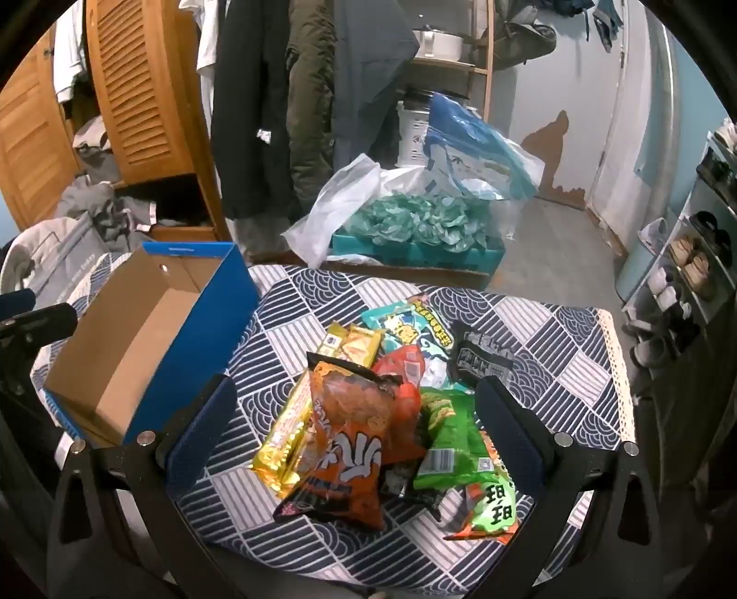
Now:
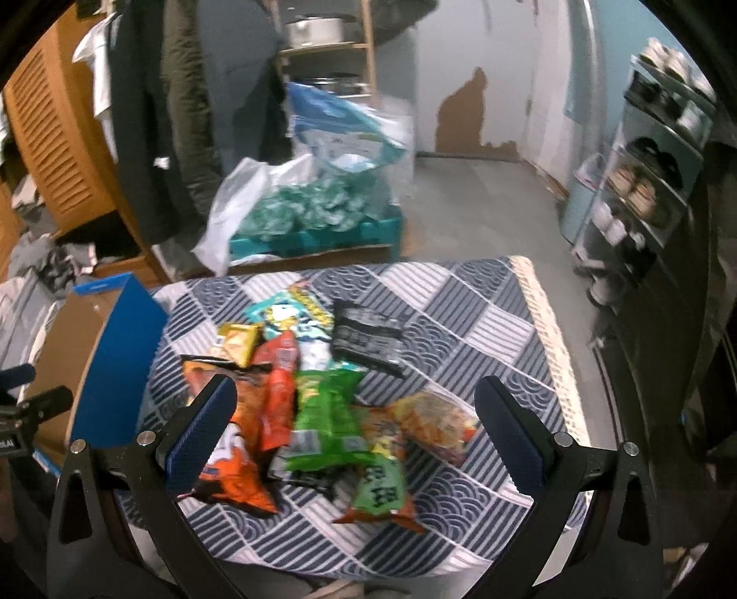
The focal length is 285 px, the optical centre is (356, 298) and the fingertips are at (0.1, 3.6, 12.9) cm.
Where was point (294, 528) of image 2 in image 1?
[391, 544]
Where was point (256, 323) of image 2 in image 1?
[376, 330]
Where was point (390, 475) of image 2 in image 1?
[508, 495]
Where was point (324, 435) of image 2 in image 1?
[461, 455]
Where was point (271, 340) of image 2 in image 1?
[395, 350]
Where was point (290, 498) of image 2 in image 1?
[390, 514]
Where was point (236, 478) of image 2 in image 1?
[368, 496]
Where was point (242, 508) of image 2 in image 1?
[352, 524]
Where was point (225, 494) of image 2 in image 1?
[346, 512]
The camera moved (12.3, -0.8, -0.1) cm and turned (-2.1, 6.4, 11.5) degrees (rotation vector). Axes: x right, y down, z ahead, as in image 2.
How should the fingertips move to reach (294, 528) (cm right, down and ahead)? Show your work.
In image 1: (391, 544)
Lens distortion: too large to triangulate
Depth by eye ≈ 21.5 cm
Right of the camera ≈ -6.4 cm
Down from the camera ≈ 23.5 cm
Offset = (right, down, depth) - fingertips = (-6.4, 23.5, 21.5) - (0.1, 3.6, 12.9) = (-6.5, 19.9, 8.6) cm
Would the fingertips close on that exact spot? no
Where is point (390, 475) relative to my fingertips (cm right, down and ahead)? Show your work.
In image 1: (508, 495)
Lens distortion: too large to triangulate
Depth by eye ≈ 21.3 cm
Right of the camera ≈ 3.0 cm
Down from the camera ≈ 15.4 cm
Offset = (right, down, depth) - fingertips = (3.0, 15.4, 21.3) - (0.1, 3.6, 12.9) = (2.9, 11.8, 8.4) cm
Would the fingertips close on that exact spot? no
